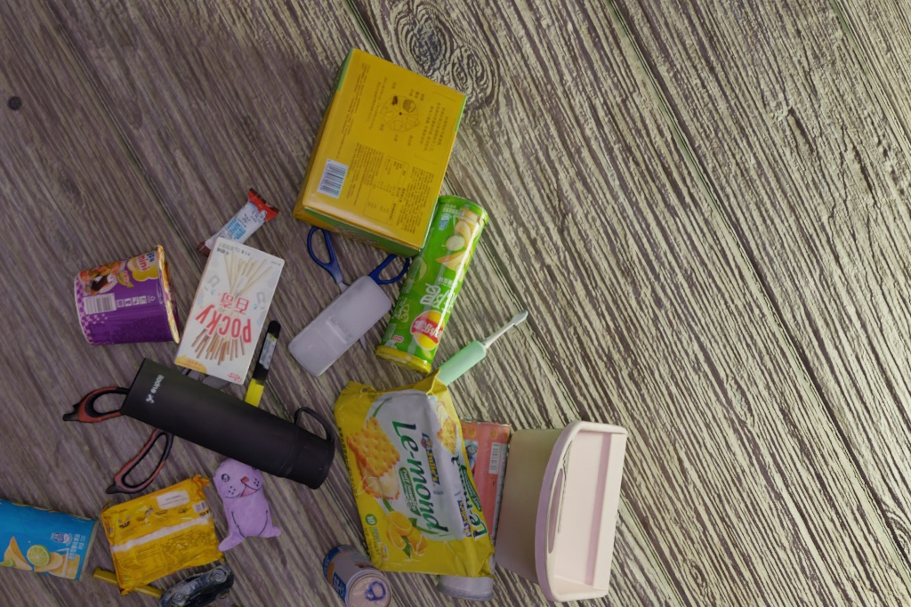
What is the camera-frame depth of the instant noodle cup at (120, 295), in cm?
91.2
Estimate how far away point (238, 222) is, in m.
0.96
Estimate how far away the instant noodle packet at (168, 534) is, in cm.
93.8
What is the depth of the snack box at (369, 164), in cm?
99.1
